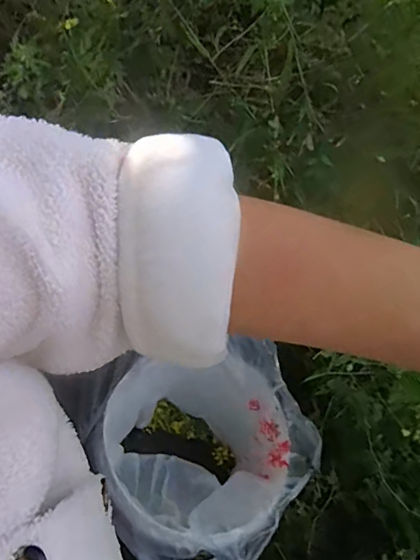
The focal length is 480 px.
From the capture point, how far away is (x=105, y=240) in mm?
219

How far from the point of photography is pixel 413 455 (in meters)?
0.54

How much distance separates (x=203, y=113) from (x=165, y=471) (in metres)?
0.49

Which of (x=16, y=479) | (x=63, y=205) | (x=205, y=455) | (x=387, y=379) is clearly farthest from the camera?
(x=205, y=455)

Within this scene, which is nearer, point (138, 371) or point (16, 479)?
point (16, 479)

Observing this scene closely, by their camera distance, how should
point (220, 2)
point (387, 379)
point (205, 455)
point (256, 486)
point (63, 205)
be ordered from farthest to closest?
point (205, 455)
point (220, 2)
point (256, 486)
point (387, 379)
point (63, 205)

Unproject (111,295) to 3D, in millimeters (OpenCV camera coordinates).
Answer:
(-49, 8, 233)

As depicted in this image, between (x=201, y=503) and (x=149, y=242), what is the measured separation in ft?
1.30

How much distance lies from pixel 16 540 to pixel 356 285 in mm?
192

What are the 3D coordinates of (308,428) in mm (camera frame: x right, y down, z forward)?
(117, 177, 574)

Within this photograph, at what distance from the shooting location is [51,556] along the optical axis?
22.9cm

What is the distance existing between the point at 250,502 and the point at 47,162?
0.45 meters

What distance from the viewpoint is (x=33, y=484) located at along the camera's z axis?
0.772 feet

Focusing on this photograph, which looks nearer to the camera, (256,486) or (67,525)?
(67,525)

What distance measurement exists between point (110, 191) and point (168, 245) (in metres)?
0.04

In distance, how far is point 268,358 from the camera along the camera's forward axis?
1.881 ft

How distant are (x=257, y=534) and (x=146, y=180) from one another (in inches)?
17.13

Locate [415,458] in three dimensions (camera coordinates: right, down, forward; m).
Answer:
(0.227, 0.199, 0.541)

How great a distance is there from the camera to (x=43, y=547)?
22.5 cm

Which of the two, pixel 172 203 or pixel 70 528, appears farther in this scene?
pixel 70 528

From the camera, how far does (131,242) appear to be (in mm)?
220

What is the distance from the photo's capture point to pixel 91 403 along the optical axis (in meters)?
0.49

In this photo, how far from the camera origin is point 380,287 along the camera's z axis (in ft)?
0.67
